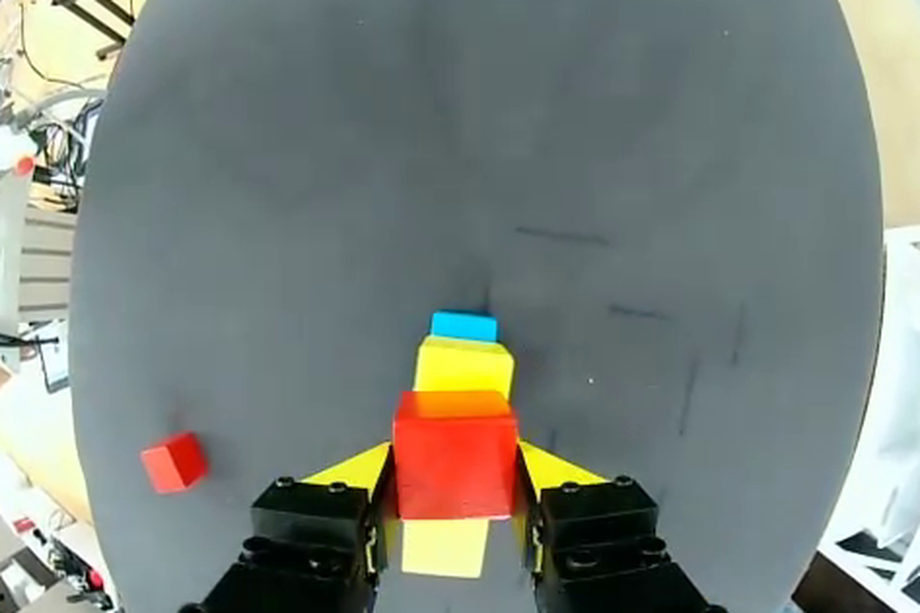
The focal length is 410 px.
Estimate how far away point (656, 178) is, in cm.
21.6
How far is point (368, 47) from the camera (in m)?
0.212
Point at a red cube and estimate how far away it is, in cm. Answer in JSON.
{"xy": [454, 438], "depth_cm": 9.6}
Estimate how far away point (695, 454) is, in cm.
22.1
